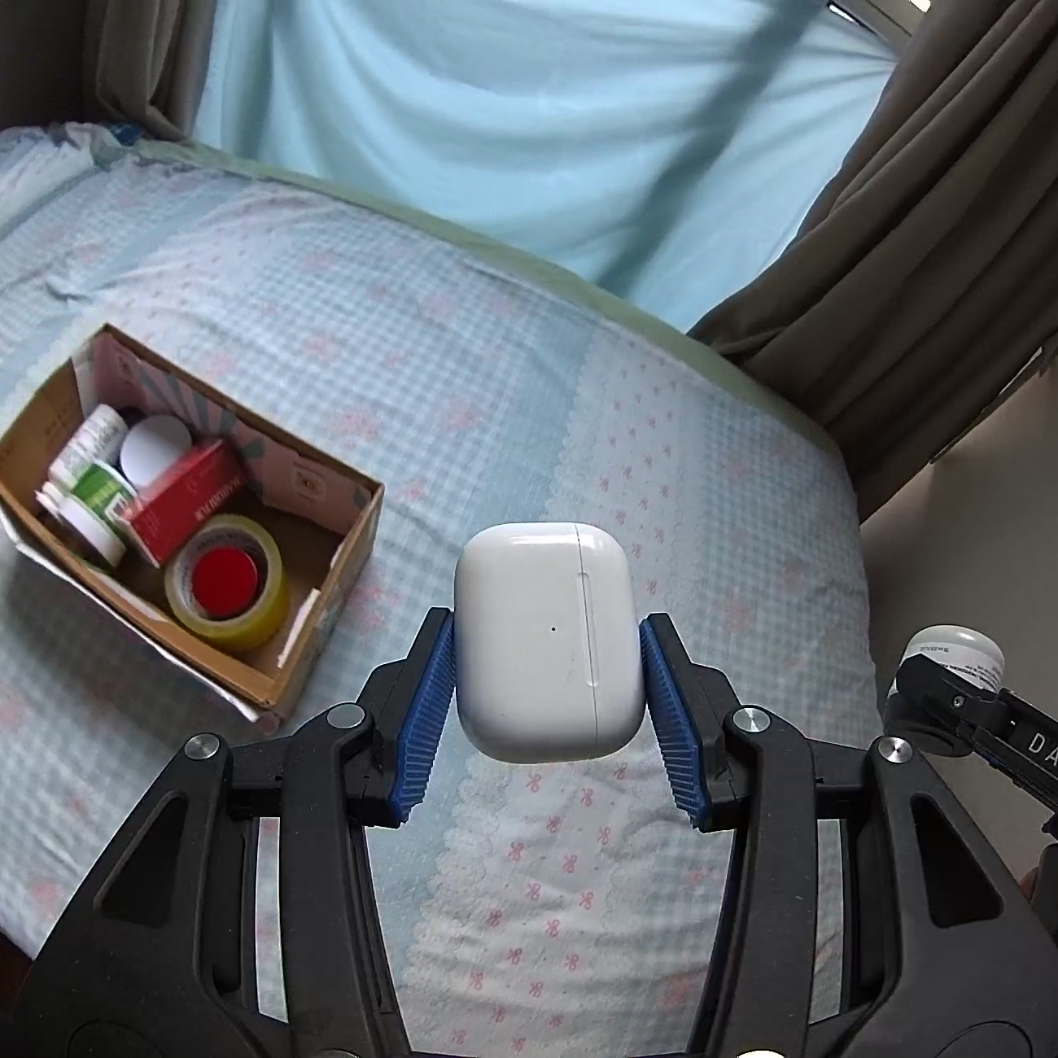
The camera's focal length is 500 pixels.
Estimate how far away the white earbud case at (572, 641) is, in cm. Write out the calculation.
True size: about 4.0 cm
Opposite edges: (454, 646), (640, 639)
Size in the image = sqrt((640 - 454)^2 + (646 - 639)^2) = 186 px
Distance = focal length * true size / size in the image = 500 * 4.0 / 186 = 10.8 cm
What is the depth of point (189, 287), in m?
0.44
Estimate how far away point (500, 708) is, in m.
0.10
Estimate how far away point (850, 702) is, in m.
0.50
